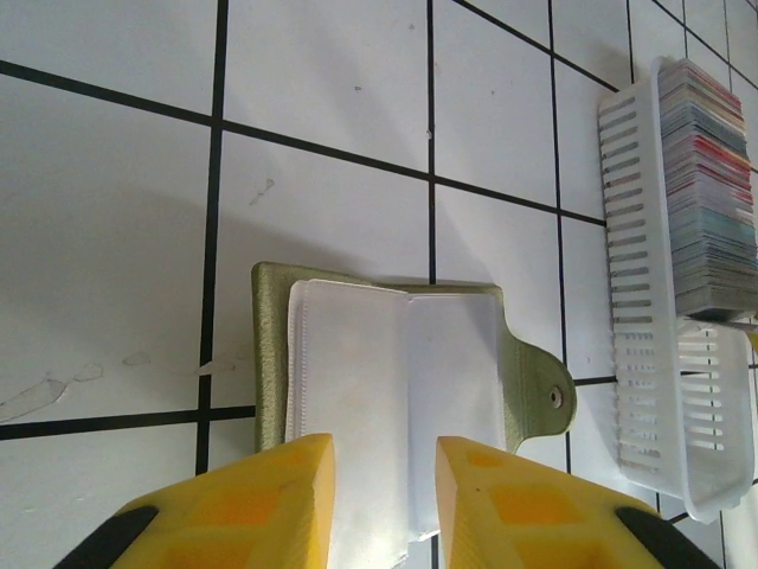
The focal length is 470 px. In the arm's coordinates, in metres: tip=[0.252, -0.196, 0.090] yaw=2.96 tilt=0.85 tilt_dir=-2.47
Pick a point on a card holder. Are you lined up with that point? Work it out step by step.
Card holder: at (391, 369)
Spot straight below the gripper: (252, 418)
Gap right in the image ≈ 0.054 m
Gap up in the image ≈ 0.015 m
Image right, in the arm's axes = (cos(yaw), sin(yaw)) = (cos(2.96), sin(2.96)) = (-0.984, 0.181)
Image up, in the arm's axes = (-sin(yaw), cos(yaw)) = (-0.181, -0.984)
Move = gap right × image right + gap up × image up = 0.054 × (-0.984, 0.181) + 0.015 × (-0.181, -0.984) = (-0.056, -0.005) m
Target = tip + move = (0.252, -0.196) + (-0.056, -0.005) = (0.196, -0.201) m
Length of the move = √((-0.056)² + (-0.005)²) = 0.056 m
Lined up (within 0.02 m)? 0.056 ≥ 0.02, so no
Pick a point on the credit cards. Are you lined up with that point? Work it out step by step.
Credit cards: at (711, 178)
Spot straight below the gripper: (252, 418)
Gap right in the image ≈ 0.247 m
Gap up in the image ≈ 0.121 m
Image right, in the arm's axes = (cos(yaw), sin(yaw)) = (cos(2.96), sin(2.96)) = (-0.984, 0.181)
Image up, in the arm's axes = (-sin(yaw), cos(yaw)) = (-0.181, -0.984)
Move = gap right × image right + gap up × image up = 0.247 × (-0.984, 0.181) + 0.121 × (-0.181, -0.984) = (-0.265, -0.074) m
Target = tip + move = (0.252, -0.196) + (-0.265, -0.074) = (-0.013, -0.270) m
Length of the move = √((-0.265)² + (-0.074)²) = 0.275 m
Lined up (within 0.02 m)? 0.275 ≥ 0.02, so no
